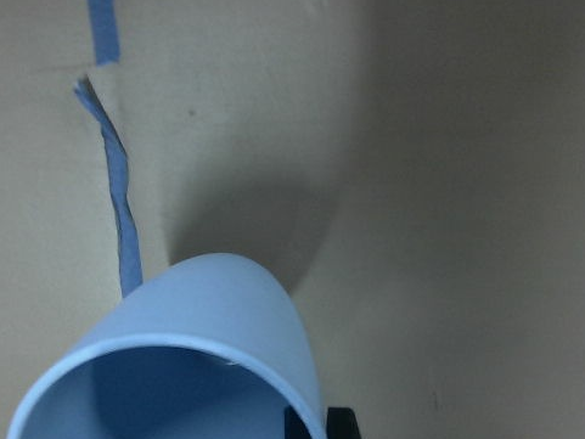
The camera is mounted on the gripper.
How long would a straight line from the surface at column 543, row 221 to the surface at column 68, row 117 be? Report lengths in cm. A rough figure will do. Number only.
20
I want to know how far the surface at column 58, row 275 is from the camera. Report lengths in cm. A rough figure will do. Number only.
25
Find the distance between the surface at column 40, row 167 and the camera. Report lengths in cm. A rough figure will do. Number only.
23
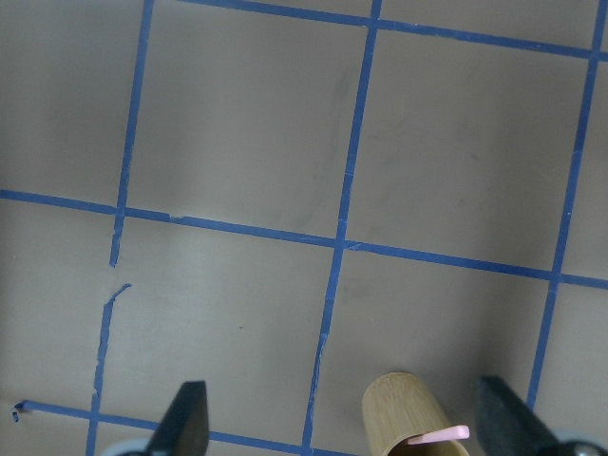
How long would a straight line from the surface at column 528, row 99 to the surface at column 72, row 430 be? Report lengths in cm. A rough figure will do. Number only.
63
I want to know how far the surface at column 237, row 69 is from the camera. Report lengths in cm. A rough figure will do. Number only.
47
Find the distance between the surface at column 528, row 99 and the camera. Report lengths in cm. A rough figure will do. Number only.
46
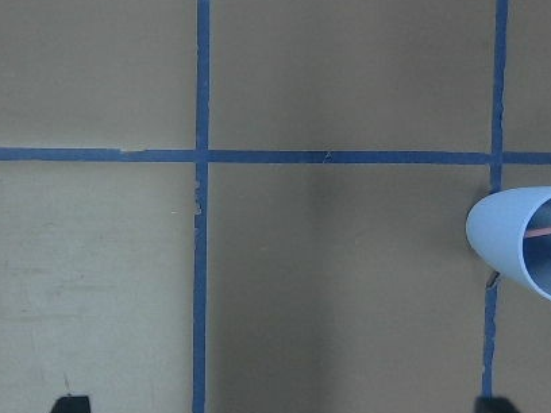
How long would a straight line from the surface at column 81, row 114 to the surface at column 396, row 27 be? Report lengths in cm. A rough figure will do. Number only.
26
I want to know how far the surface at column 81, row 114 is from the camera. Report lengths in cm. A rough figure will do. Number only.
48
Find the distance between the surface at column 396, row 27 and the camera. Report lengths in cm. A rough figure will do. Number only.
50
